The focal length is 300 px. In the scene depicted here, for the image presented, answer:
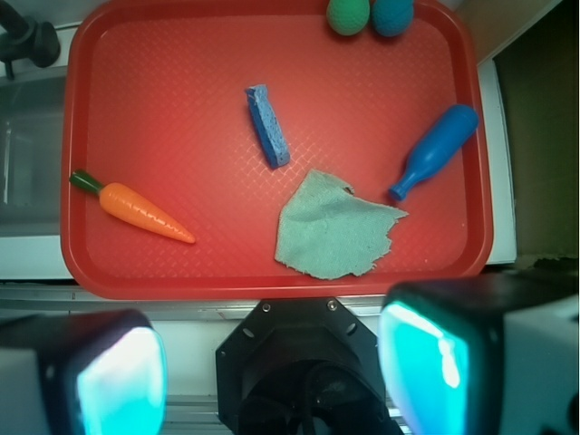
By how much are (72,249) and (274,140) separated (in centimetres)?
21.9

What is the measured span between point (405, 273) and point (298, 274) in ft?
0.345

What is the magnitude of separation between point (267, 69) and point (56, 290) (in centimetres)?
31.9

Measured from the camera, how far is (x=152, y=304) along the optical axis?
29.0 centimetres

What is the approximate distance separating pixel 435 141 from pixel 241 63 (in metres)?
0.210

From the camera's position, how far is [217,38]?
1.003ft

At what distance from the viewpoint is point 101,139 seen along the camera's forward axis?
0.298 metres

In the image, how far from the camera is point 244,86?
303 millimetres

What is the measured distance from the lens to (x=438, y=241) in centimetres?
29.6

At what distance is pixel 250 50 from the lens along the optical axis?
0.306m

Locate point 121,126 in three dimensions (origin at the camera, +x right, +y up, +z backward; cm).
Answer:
(-15.7, 9.8, -29.9)

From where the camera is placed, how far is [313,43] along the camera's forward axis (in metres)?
0.307

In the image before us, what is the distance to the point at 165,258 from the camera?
0.291 metres

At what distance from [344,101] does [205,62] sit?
0.494ft

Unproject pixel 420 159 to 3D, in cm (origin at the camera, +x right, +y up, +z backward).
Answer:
(13.9, 5.9, -28.2)

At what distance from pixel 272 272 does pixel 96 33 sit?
313 mm

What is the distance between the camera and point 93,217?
0.958 feet

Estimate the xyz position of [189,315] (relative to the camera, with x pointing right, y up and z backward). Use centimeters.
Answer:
(-8.4, -9.3, -29.2)
